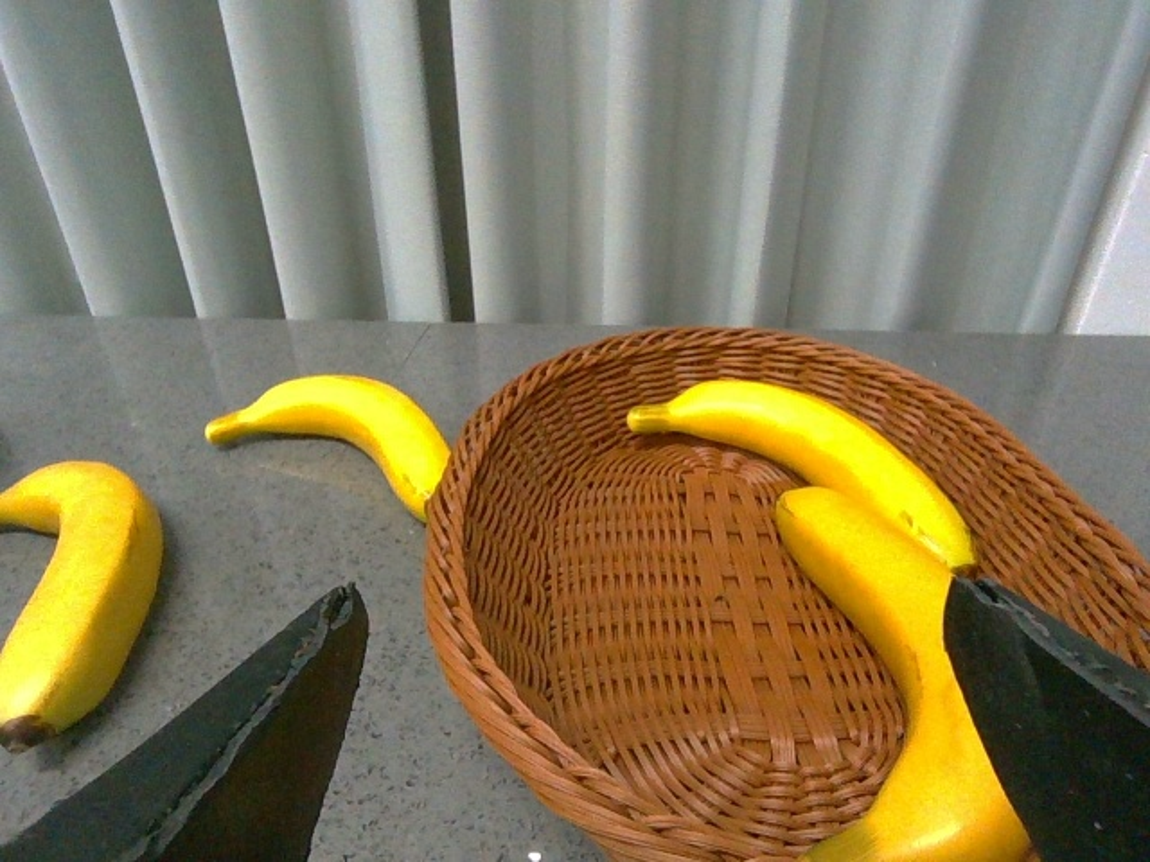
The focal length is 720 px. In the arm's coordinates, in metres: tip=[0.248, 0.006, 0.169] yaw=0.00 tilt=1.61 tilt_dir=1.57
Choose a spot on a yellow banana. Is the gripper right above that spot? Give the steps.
Yellow banana: pixel (796, 430)
Where the gripper would land: below the picture
Error right in the picture: about 0.105 m
Error up in the picture: about 0.258 m
Picture right, in the arm's axes = (cos(yaw), sin(yaw)) = (cos(0.00), sin(0.00)) = (1.000, 0.000)
Picture up, in the arm's axes = (-sin(yaw), cos(yaw)) = (0.000, 1.000)
Move = error right * picture right + error up * picture up = 0.105 * (1.000, 0.000) + 0.258 * (0.000, 1.000) = (0.105, 0.258) m
Target = tip + move = (0.248, 0.006) + (0.105, 0.258) = (0.353, 0.264) m
Length of the move = sqrt(0.105^2 + 0.258^2) = 0.279 m
Lined up (within 0.02 m)? 0.279 >= 0.02, so no
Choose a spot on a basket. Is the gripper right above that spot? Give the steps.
Basket: pixel (633, 638)
Where the gripper would land: below the picture
Error right in the picture: about 0.011 m
Error up in the picture: about 0.143 m
Picture right, in the arm's axes = (cos(yaw), sin(yaw)) = (cos(0.00), sin(0.00)) = (1.000, 0.000)
Picture up, in the arm's axes = (-sin(yaw), cos(yaw)) = (0.000, 1.000)
Move = error right * picture right + error up * picture up = 0.011 * (1.000, 0.000) + 0.143 * (0.000, 1.000) = (0.011, 0.143) m
Target = tip + move = (0.248, 0.006) + (0.011, 0.143) = (0.259, 0.149) m
Length of the move = sqrt(0.011^2 + 0.143^2) = 0.143 m
Lined up (within 0.02 m)? 0.143 >= 0.02, so no
